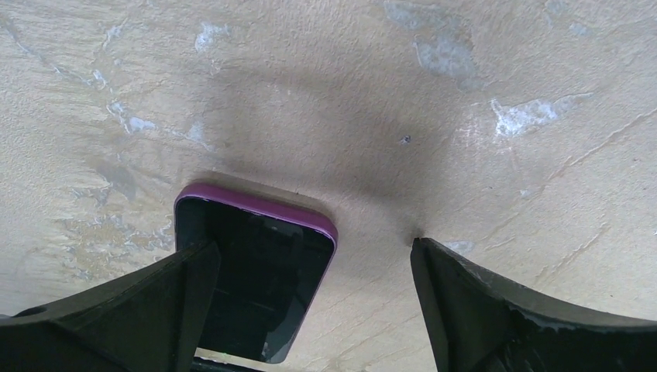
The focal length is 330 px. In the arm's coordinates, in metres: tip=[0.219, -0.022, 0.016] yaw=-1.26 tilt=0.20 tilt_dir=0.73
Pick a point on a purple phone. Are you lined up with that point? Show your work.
Purple phone: pixel (274, 238)
Going straight down, the gripper lands at: (316, 245)
Gap right in the picture ~ -0.017 m
Gap up in the picture ~ 0.006 m
Picture right, in the arm's axes = (cos(yaw), sin(yaw)) = (cos(-1.26), sin(-1.26)) = (0.306, -0.952)
Picture up, in the arm's axes = (-sin(yaw), cos(yaw)) = (0.952, 0.306)
Move = gap right * picture right + gap up * picture up = -0.017 * (0.306, -0.952) + 0.006 * (0.952, 0.306) = (0.001, 0.018) m
Goal = tip + move = (0.219, -0.022) + (0.001, 0.018) = (0.220, -0.004) m
Distance to move = sqrt(0.001**2 + 0.018**2) = 0.018 m
Lined up (within 0.02 m)? 0.018 < 0.02, so yes
